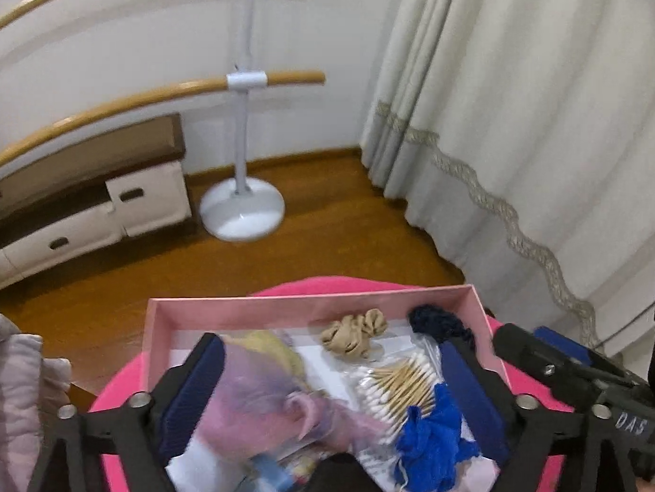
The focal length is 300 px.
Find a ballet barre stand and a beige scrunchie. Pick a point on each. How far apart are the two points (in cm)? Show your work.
Ballet barre stand: at (242, 207), depth ~ 132.1 cm
Beige scrunchie: at (353, 338), depth ~ 29.1 cm
Gap across the image ~ 53.0 cm
Depth gap = 132.1 - 29.1 = 103.0 cm
Straight-line distance = sqrt(gap across the image**2 + depth gap**2) = sqrt(53.0**2 + 103.0**2) = 115.8 cm
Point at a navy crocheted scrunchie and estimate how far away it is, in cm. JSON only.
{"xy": [438, 328], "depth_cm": 32.5}
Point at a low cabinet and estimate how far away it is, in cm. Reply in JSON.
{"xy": [83, 207], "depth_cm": 82.9}
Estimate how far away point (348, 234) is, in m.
1.42
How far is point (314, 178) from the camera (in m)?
1.62
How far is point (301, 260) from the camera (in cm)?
128.7
